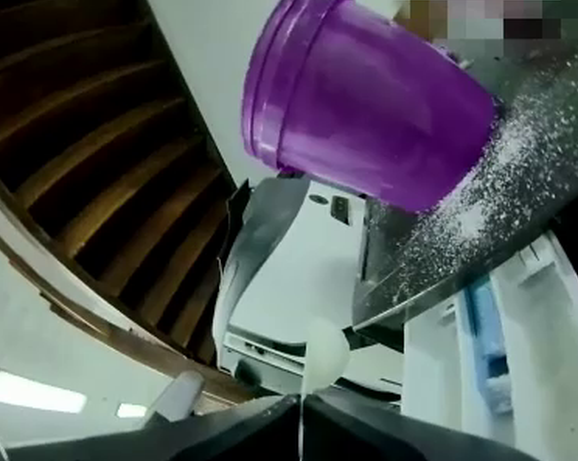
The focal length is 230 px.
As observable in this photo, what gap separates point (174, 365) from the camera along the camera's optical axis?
1215 millimetres

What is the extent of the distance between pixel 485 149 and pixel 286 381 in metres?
0.726

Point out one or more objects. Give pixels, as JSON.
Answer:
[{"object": "white detergent drawer", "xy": [539, 359]}, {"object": "small white spoon", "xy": [323, 350]}]

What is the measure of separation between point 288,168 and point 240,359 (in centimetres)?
61.1

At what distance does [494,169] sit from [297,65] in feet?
0.451

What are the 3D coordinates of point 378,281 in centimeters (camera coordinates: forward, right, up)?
(22.1, 9.0, -4.9)

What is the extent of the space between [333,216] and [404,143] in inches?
16.36

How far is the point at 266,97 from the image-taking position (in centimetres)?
15.3

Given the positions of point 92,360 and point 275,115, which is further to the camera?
point 92,360

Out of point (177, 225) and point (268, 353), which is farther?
point (177, 225)

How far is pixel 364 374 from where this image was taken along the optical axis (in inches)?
19.96

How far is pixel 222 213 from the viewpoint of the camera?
5.872ft

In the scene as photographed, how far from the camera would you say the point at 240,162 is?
1.749 metres

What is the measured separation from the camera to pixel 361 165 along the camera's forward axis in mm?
181

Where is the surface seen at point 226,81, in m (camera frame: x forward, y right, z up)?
(1.404, -0.393, 0.945)

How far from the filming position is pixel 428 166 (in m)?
0.162

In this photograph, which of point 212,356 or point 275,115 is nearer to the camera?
point 275,115

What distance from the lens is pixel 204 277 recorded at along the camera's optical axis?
5.368 ft
